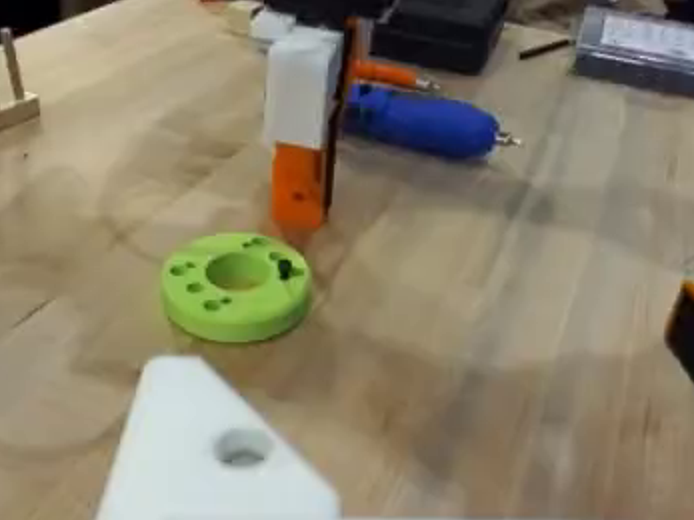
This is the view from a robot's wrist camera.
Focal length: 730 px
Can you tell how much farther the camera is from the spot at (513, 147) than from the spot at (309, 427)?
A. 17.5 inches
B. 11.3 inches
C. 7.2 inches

B.

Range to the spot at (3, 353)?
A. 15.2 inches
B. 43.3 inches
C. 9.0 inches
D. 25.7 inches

A.

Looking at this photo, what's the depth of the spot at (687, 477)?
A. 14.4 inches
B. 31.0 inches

A.

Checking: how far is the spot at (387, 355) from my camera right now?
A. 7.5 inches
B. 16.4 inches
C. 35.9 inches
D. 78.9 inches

B.

